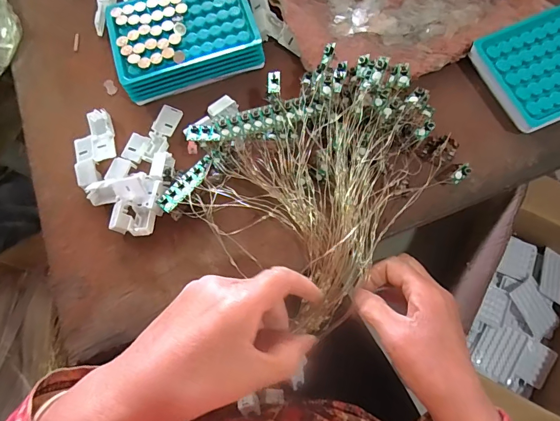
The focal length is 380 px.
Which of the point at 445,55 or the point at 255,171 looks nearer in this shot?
the point at 255,171

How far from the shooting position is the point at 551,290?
0.928 meters

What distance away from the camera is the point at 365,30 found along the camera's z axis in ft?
1.197

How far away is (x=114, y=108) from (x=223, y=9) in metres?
0.144

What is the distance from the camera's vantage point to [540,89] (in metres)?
0.328

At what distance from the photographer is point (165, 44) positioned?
0.352 m

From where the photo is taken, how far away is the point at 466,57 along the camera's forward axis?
35.6cm

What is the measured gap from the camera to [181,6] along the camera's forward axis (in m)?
0.366

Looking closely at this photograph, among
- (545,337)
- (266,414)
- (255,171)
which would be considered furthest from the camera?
(545,337)

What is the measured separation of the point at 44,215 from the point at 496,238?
0.770m

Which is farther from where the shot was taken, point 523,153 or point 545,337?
point 545,337

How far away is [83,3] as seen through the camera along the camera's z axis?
1.414ft

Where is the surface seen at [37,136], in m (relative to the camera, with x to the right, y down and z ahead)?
(-0.240, -0.073, 0.376)

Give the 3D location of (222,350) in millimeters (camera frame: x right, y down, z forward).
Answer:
(-31, 76, 206)

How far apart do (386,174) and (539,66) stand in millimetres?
170

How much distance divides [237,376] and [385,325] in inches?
4.36

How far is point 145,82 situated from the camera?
0.350 metres

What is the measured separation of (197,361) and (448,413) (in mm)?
165

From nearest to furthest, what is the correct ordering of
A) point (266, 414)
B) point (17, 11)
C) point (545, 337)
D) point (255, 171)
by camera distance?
point (255, 171), point (266, 414), point (17, 11), point (545, 337)

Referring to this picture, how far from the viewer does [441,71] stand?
36.2 cm

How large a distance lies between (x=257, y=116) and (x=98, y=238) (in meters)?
0.176

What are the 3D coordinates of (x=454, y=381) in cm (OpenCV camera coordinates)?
(11.2, 11.0, 24.4)

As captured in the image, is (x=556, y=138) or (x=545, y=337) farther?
(x=545, y=337)
